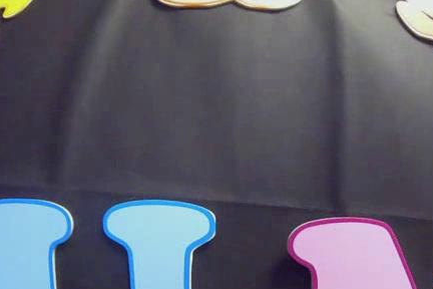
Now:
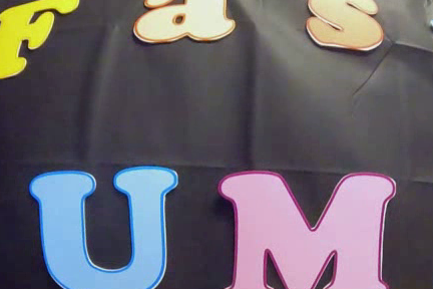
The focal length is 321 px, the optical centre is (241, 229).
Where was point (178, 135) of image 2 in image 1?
[218, 145]
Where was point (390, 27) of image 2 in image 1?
out of view
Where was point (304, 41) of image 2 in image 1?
[397, 29]
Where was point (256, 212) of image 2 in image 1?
[345, 284]
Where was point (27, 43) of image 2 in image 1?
[3, 11]
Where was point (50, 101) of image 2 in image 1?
[18, 86]
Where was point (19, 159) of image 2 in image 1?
out of view
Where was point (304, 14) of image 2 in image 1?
out of view
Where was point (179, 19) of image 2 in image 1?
out of view
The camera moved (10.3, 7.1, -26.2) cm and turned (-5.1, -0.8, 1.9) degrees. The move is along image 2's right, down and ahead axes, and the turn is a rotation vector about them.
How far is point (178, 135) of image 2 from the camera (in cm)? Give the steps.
Same point in image 1: (218, 145)
Lens distortion: too large to triangulate
Depth by eye ≈ 61.8 cm
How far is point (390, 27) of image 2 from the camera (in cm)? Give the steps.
Same point in image 1: out of view, so can't triangulate
Depth by eye ≈ 57.9 cm
